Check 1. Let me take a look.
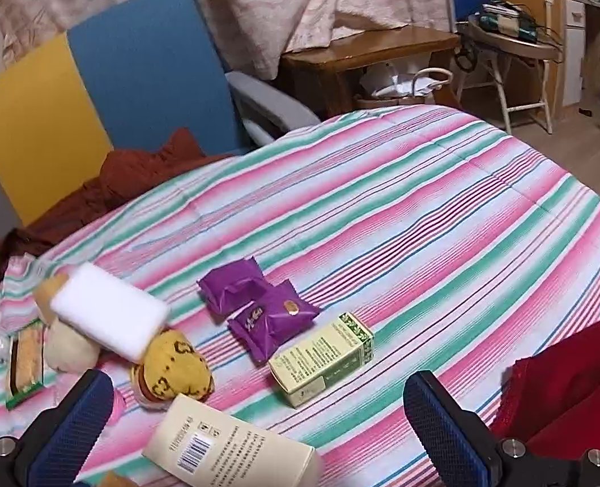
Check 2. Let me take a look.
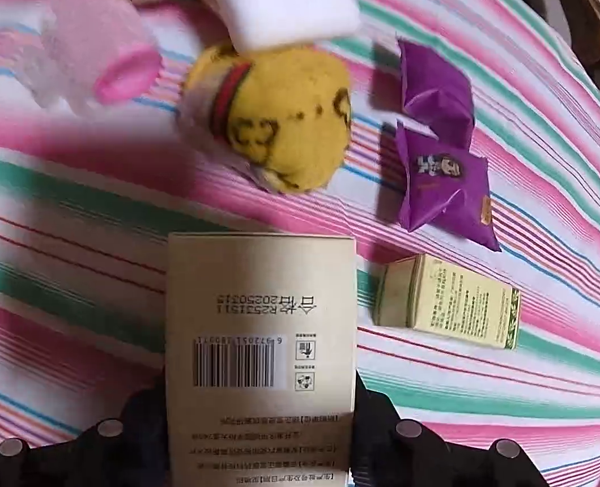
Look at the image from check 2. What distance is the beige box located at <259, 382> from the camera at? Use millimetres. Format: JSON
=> {"estimate_mm": 85}
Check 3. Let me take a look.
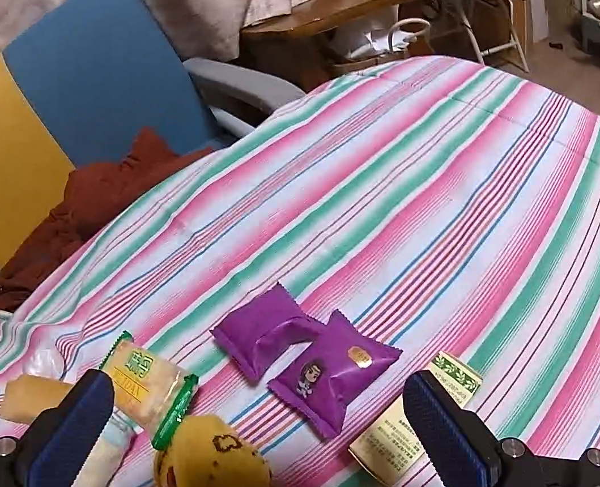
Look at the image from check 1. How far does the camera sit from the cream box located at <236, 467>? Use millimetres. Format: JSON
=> {"estimate_mm": 155}
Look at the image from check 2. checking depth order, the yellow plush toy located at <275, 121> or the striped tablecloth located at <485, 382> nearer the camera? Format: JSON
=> {"estimate": "yellow plush toy"}
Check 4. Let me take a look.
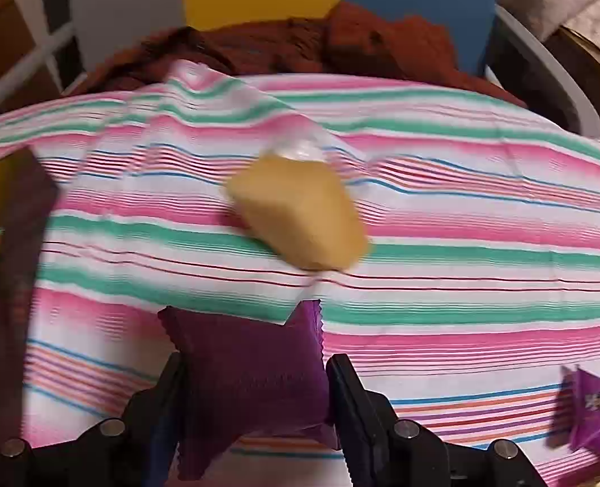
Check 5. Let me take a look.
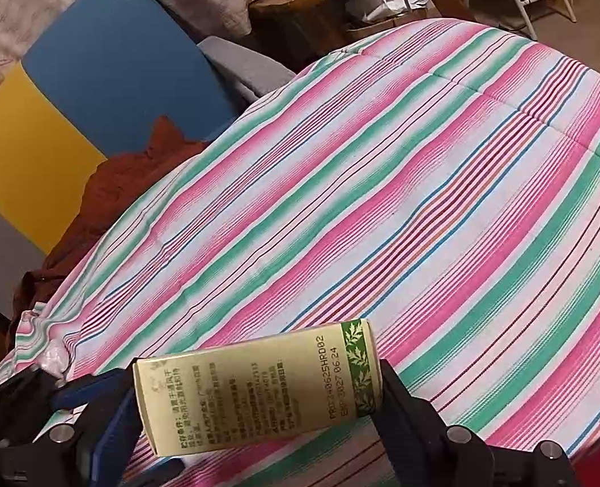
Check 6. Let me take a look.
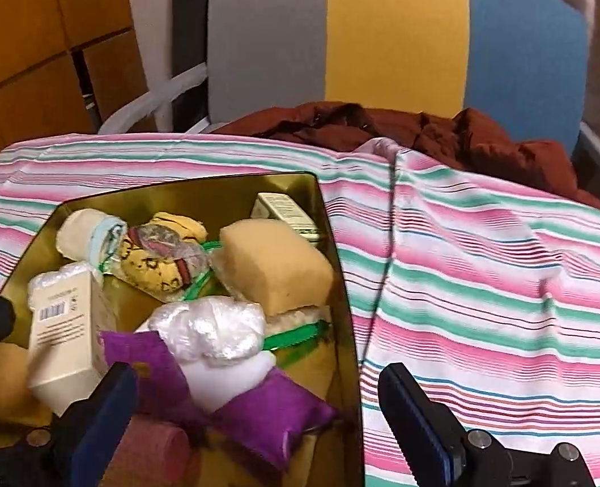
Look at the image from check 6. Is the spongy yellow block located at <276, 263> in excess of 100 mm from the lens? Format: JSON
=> {"estimate": true}
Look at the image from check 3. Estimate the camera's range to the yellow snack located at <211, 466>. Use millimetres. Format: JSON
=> {"estimate_mm": 140}
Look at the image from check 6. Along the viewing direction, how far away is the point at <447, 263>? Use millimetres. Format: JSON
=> {"estimate_mm": 304}
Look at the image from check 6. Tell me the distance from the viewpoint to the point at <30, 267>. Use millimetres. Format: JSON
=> {"estimate_mm": 252}
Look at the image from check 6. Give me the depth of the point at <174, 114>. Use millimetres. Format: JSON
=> {"estimate_mm": 1178}
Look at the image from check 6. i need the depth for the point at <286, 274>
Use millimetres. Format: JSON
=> {"estimate_mm": 210}
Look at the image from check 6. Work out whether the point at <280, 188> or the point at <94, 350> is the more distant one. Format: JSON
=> {"estimate": "point at <280, 188>"}
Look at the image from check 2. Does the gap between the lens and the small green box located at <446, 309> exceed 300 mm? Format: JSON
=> {"estimate": false}
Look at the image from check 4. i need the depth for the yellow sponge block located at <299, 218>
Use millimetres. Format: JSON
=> {"estimate_mm": 169}
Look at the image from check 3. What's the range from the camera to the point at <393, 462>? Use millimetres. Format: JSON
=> {"estimate_mm": 135}
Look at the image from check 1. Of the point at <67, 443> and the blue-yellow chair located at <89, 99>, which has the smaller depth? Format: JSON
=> {"estimate": "point at <67, 443>"}
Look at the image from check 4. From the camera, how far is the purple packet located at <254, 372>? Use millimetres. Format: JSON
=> {"estimate_mm": 94}
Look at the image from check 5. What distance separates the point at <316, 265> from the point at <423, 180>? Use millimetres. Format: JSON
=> {"estimate_mm": 101}
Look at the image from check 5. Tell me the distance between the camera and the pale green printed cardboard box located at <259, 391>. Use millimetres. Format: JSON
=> {"estimate_mm": 88}
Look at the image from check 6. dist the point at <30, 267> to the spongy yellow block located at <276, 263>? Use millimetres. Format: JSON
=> {"estimate_mm": 236}
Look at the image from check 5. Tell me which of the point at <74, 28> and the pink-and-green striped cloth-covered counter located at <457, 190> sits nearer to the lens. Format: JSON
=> {"estimate": "pink-and-green striped cloth-covered counter located at <457, 190>"}
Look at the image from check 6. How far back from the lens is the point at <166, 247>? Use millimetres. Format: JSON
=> {"estimate_mm": 230}
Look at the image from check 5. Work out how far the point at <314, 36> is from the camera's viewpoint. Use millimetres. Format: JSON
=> {"estimate_mm": 686}
